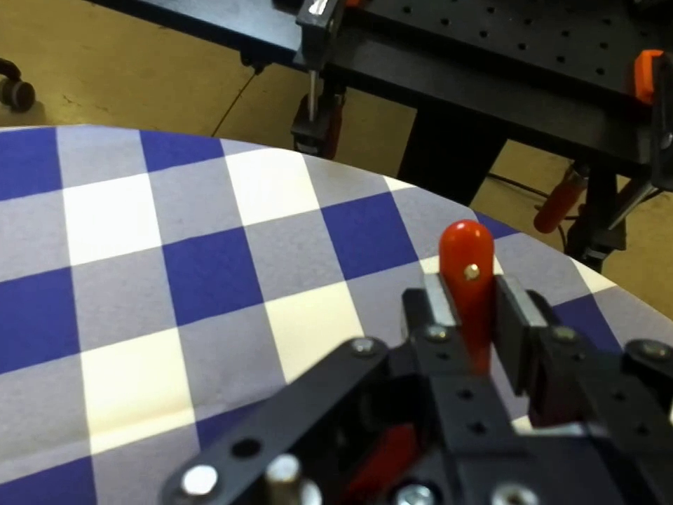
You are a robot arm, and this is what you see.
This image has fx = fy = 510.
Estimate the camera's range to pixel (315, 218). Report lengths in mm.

270mm

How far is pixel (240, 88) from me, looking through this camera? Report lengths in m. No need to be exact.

1.28m

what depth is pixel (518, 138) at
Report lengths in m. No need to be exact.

0.31m

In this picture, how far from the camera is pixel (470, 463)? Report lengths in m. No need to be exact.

0.08m

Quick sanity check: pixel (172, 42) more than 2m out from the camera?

no

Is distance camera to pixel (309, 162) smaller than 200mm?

no

